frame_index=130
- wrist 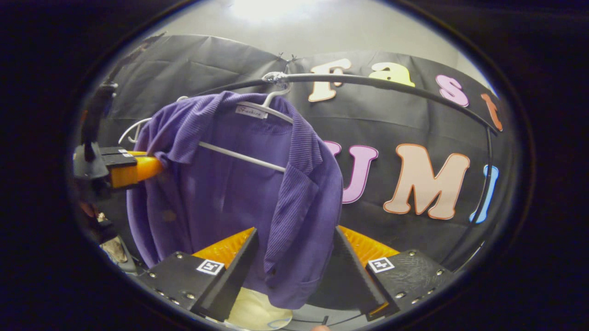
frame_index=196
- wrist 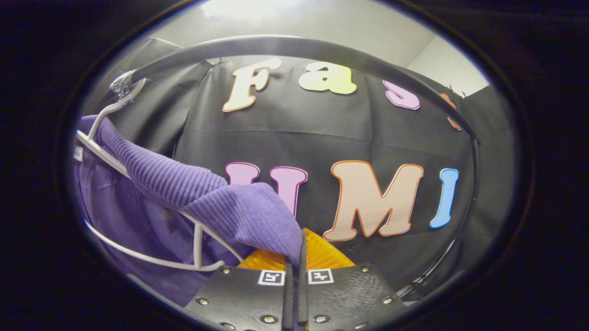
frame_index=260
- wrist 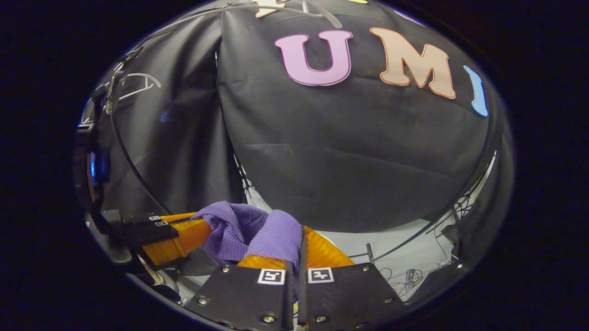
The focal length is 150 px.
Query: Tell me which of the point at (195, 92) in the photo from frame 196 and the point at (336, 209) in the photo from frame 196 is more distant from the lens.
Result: The point at (195, 92) in the photo from frame 196.
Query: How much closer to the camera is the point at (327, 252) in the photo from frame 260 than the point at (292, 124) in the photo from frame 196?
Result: 40.5 cm.
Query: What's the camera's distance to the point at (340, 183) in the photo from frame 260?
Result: 69.9 cm.
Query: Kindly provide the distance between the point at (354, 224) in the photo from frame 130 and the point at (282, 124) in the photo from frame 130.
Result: 58.3 cm.
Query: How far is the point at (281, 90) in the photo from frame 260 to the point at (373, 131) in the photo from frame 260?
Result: 42.2 cm.
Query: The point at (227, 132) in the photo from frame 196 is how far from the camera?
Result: 54.3 cm.
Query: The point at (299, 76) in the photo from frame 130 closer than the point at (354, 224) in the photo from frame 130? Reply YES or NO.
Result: YES.
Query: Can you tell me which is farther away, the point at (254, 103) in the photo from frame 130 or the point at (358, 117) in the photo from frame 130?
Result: The point at (358, 117) in the photo from frame 130.
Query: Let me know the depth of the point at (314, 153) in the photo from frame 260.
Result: 65.5 cm.
